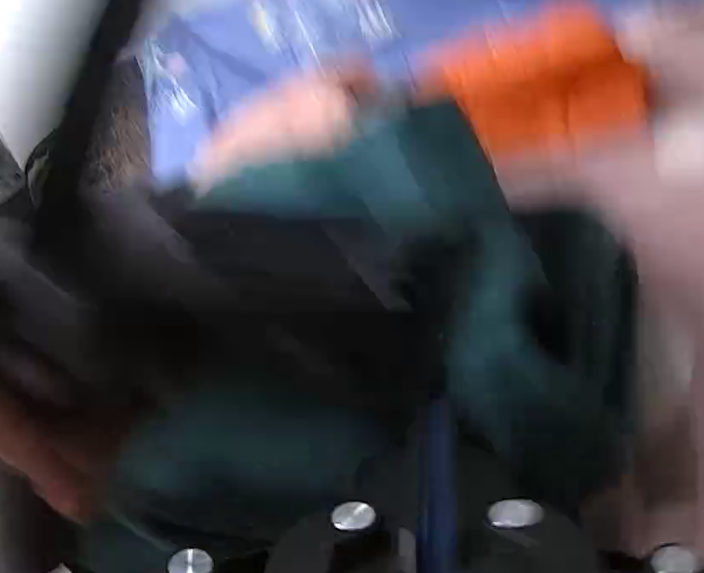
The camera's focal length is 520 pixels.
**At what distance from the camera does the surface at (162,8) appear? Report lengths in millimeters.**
Roughly 1323 mm.

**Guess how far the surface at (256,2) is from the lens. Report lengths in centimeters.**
115.7 cm from the camera.

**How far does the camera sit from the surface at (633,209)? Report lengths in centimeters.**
Around 26.4 cm.

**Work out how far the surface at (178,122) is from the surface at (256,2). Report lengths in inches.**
Looks like 14.2 in.

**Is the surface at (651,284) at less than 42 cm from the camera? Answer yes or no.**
Yes

